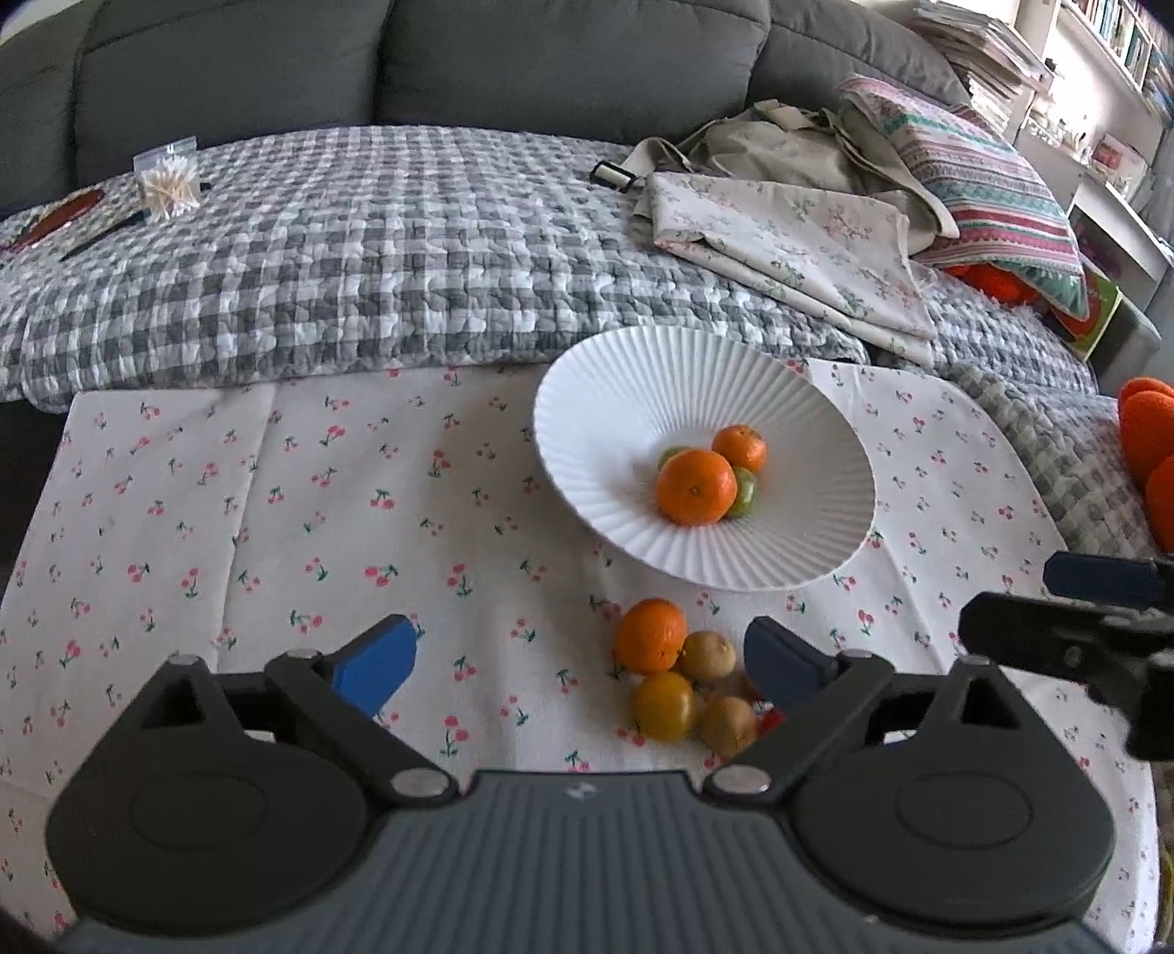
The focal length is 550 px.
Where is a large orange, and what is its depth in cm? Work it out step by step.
Location: (650, 634)
Opposite edges: (635, 673), (664, 600)
Span in the image = √((664 - 635)² + (673 - 600)²) = 79 px
Real span ≈ 3.6 cm
Depth = focal length × real span / span in the image = 550 × 3.6 / 79 = 25.1 cm
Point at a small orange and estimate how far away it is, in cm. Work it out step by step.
Location: (695, 481)
Opposite edges: (654, 487), (737, 487)
Span in the image = 737 - 654 = 83 px
Real span ≈ 4.4 cm
Depth = focal length × real span / span in the image = 550 × 4.4 / 83 = 29.2 cm
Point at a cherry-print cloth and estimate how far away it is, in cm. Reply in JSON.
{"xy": [234, 528], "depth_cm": 26.7}
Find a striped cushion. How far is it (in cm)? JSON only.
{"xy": [1012, 227], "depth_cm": 46.9}
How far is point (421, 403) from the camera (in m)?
0.347
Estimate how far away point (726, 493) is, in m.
0.278
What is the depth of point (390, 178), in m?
0.465
